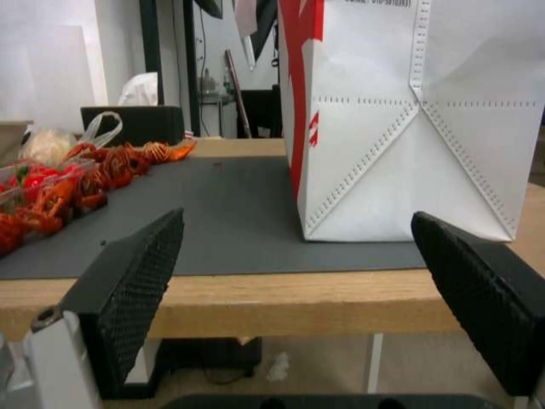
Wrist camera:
Work out how far the bag @ (398, 141) is from the camera's viewpoint. In centimetres, please.
Approx. 23.3 centimetres
Out of the spot at (313, 322) and the spot at (307, 134), which one is the farther away?
The spot at (307, 134)
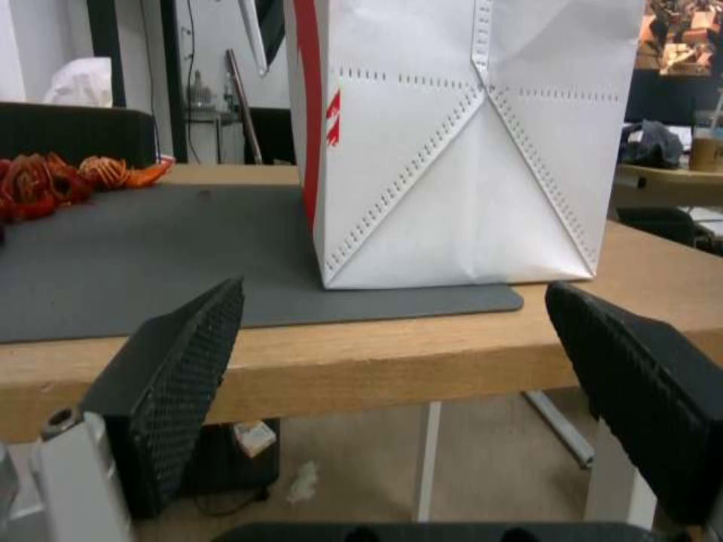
Work out how far the takeout bag @ (468, 151) is from the camera's viewpoint. In centimetres, please.
Approx. 22.3 centimetres
Out of the spot at (340, 75) and the spot at (218, 372), which one is the farther away?
The spot at (340, 75)
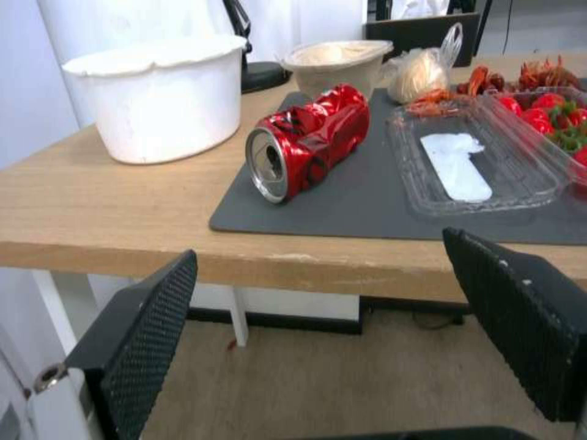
Work out how far the crushed red can @ (309, 140) is from the camera's viewpoint. In centimetres, please.
Approx. 27.5 centimetres
Out of the spot at (239, 228) and the spot at (295, 335), which one is the farther away?
The spot at (295, 335)
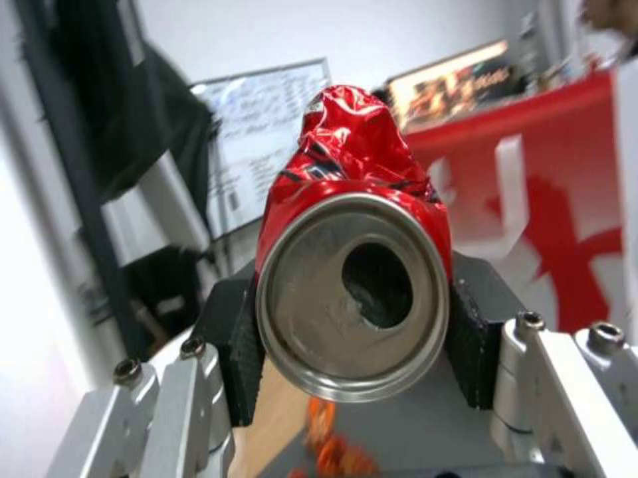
Work out how far the spot at (19, 328) is from the camera's viewpoint. In centimetres, please.
Approx. 48.6 centimetres
Out of the spot at (387, 46) and the spot at (316, 48), which one is the farther away?
The spot at (387, 46)
